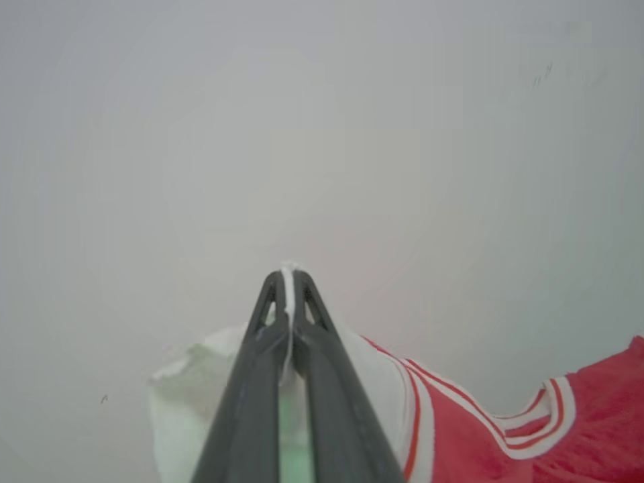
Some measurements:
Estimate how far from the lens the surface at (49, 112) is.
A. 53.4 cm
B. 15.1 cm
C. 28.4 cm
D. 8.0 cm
C
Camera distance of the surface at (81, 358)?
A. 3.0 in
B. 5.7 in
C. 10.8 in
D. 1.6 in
C
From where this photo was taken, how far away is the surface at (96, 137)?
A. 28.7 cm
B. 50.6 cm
A
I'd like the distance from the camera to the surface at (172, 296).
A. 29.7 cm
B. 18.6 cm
A
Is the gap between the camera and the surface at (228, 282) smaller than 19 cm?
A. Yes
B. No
B
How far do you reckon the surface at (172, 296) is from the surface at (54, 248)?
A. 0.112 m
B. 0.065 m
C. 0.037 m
A
